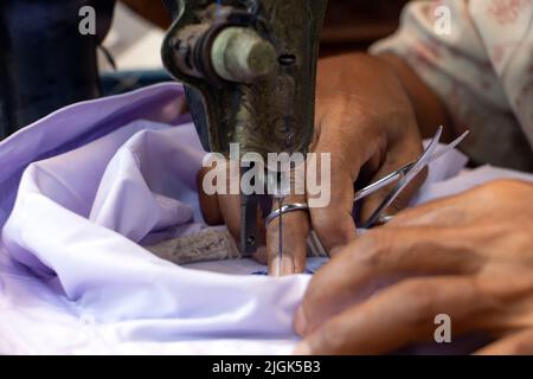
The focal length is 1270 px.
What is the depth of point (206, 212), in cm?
66.2
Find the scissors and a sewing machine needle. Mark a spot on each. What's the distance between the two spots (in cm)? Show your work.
Scissors: at (384, 181), depth ≈ 62.9 cm
Sewing machine needle: at (281, 237), depth ≈ 59.7 cm
Offset in the image plane ≈ 5.8 cm
Depth offset = 62.9 - 59.7 = 3.2 cm
Distance = sqrt(offset in the image plane^2 + depth offset^2) = sqrt(5.8^2 + 3.2^2) = 6.6 cm
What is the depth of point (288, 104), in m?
0.56
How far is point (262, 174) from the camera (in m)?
0.57
